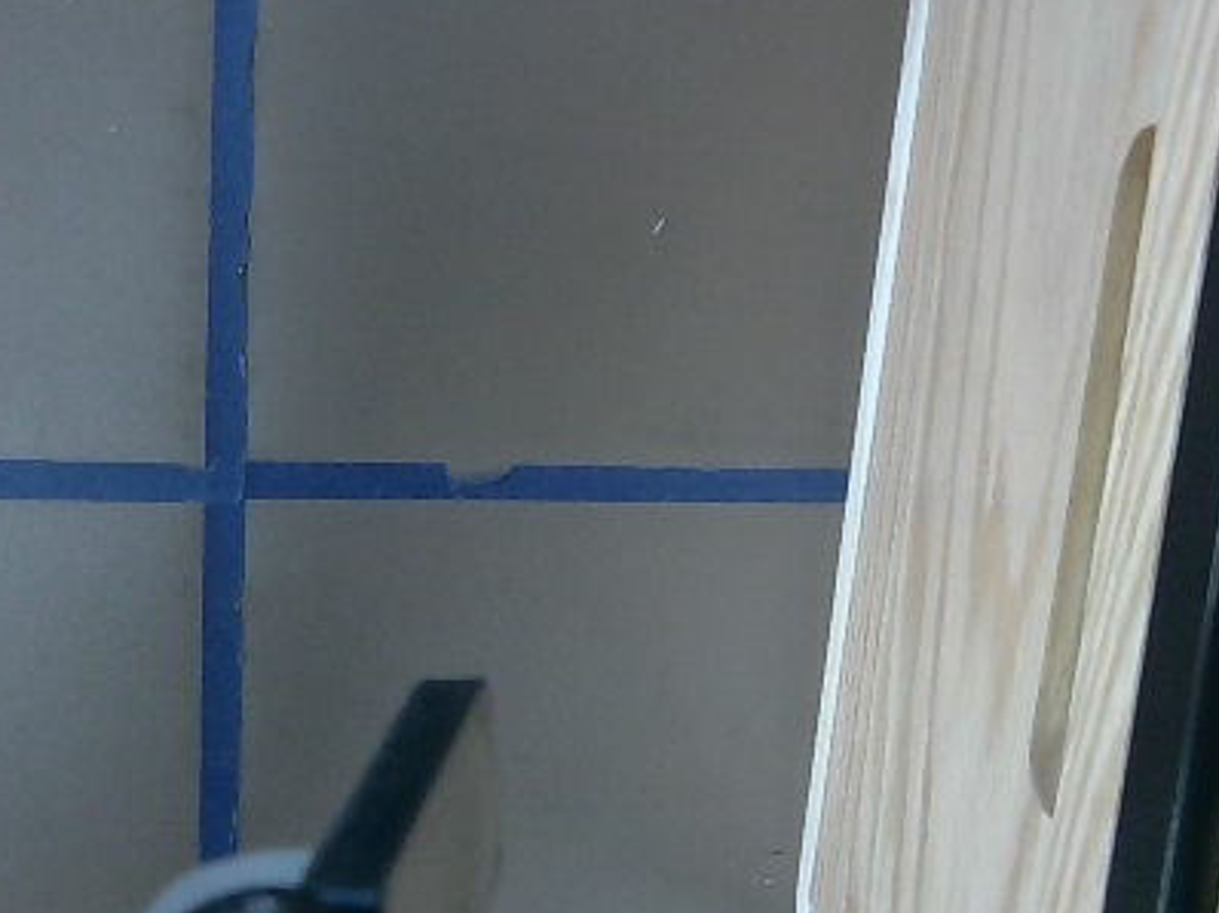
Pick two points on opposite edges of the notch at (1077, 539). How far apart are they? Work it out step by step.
Actual size ≈ 12.1 cm
Edges: (1038, 802), (1140, 130)
Size in the image = √((1140 - 1038)² + (802 - 130)²) = 680 px
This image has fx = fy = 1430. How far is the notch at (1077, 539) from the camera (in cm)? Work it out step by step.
Distance from the camera = focal length · actual size / size in the image = 1430 · 12.1 / 680 = 25.4 cm
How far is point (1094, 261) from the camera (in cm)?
25.8
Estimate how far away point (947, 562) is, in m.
0.32
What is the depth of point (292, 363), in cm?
36.3
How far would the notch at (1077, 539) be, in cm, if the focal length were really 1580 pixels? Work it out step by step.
Distance from the camera = focal length · actual size / size in the image = 1580 · 12.1 / 680 = 28.1 cm
